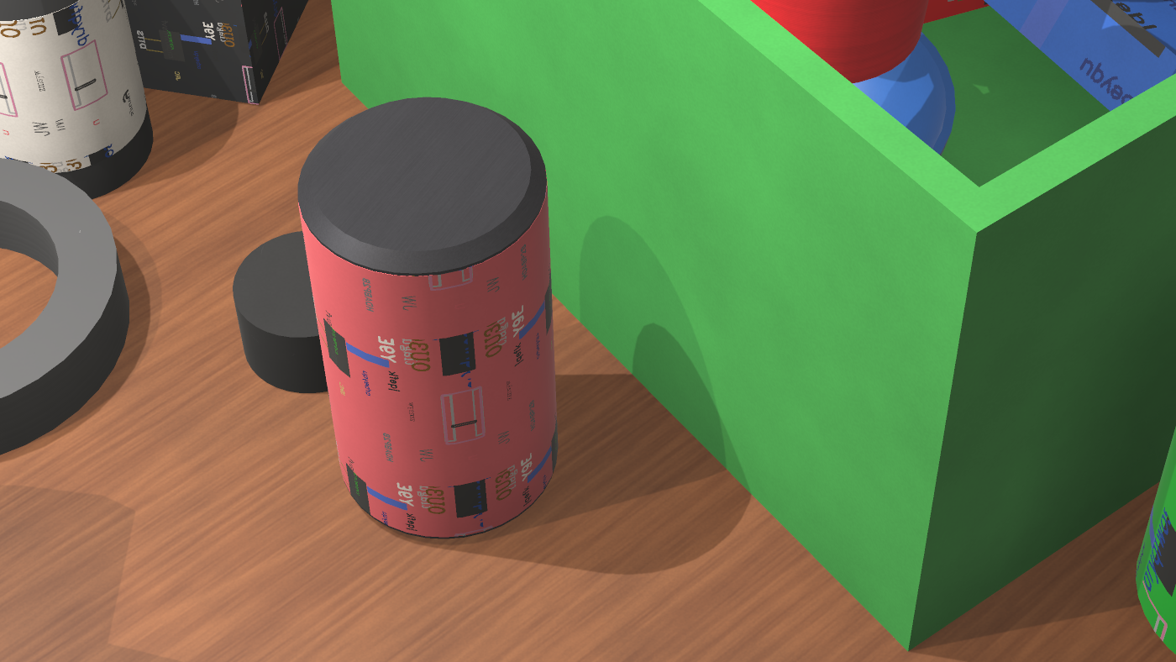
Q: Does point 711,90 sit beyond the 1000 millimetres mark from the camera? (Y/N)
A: N.
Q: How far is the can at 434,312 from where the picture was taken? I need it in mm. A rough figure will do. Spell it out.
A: Five hundred eighty-three millimetres.
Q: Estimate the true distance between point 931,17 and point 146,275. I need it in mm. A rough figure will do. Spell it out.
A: Two hundred ninety-three millimetres.
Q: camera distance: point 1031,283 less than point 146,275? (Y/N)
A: Y.
